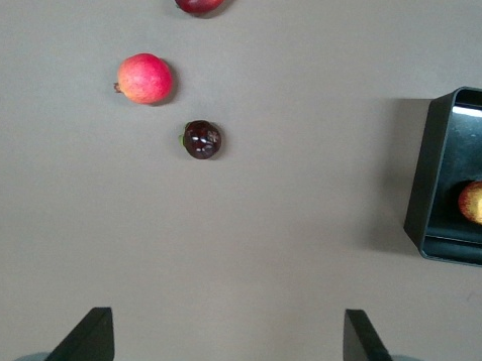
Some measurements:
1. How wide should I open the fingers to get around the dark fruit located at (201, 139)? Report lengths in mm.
I'd estimate 60 millimeters.
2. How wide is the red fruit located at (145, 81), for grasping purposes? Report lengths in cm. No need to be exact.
Around 8 centimeters across.
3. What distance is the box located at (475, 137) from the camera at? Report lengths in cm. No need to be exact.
I'd say 62 centimeters.
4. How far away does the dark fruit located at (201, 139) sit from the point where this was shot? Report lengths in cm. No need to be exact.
59 centimeters from the camera.
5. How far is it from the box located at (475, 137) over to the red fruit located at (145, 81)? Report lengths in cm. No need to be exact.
It comes to 52 centimeters.
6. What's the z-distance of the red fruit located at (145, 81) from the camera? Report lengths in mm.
The camera is 571 millimeters from the red fruit located at (145, 81).
